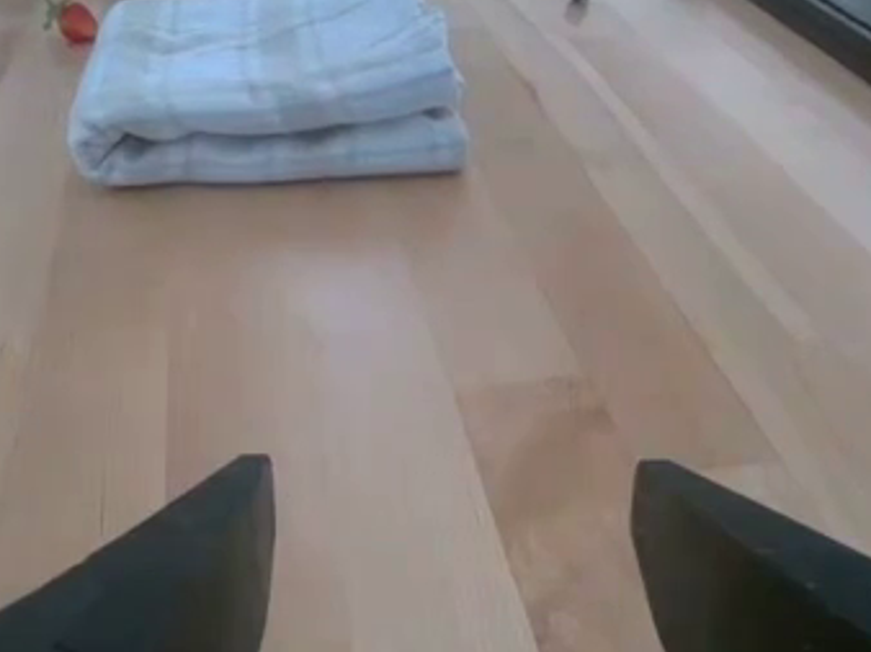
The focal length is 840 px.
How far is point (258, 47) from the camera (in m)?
0.39
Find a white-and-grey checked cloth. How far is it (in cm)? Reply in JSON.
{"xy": [277, 83], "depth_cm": 35.7}
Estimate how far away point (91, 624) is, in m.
0.07
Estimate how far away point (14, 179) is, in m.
0.38
